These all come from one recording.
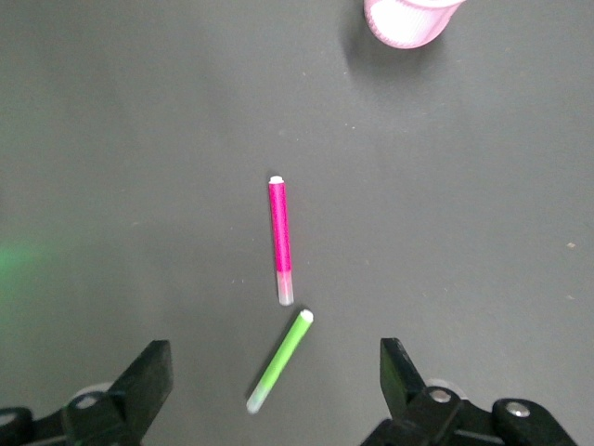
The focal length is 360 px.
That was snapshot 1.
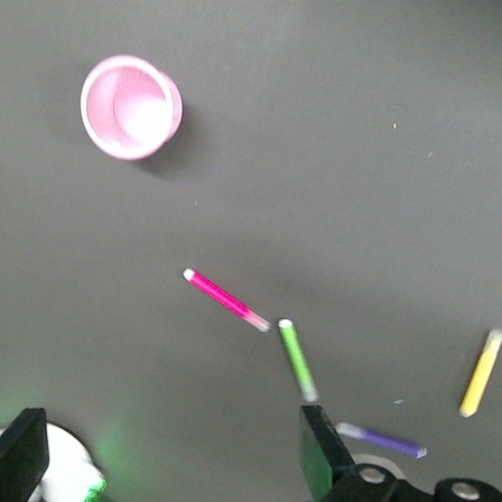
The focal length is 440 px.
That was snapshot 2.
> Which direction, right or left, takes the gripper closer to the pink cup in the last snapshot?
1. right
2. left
2
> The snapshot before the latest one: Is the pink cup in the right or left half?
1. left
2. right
2
